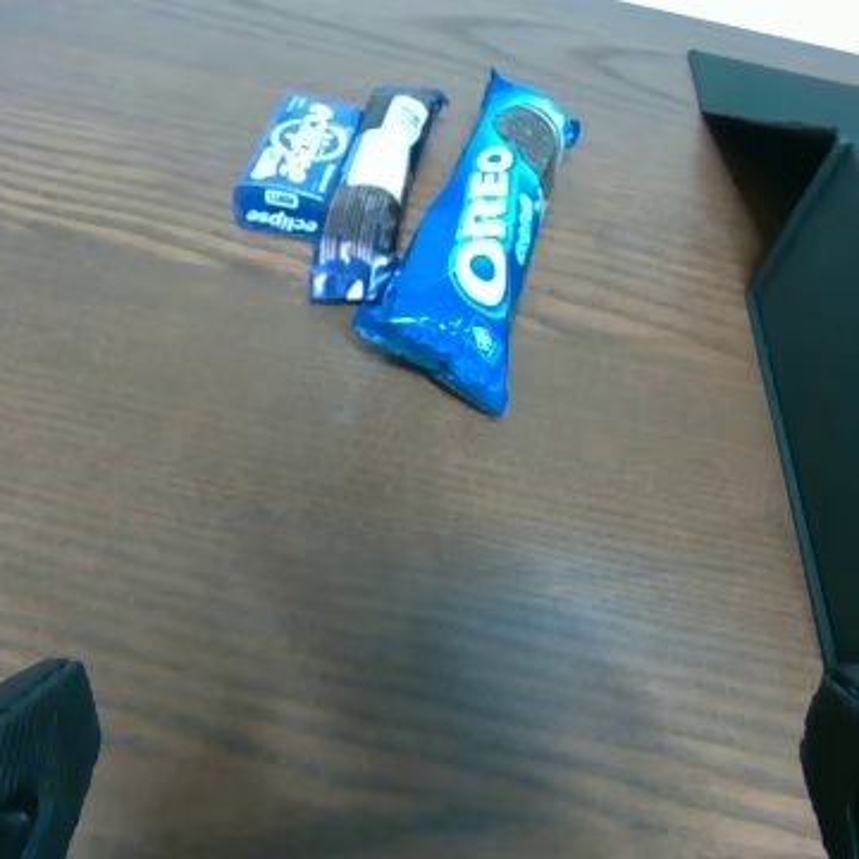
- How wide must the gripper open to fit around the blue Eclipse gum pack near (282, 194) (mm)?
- 36 millimetres
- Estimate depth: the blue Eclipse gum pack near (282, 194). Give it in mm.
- 307 millimetres
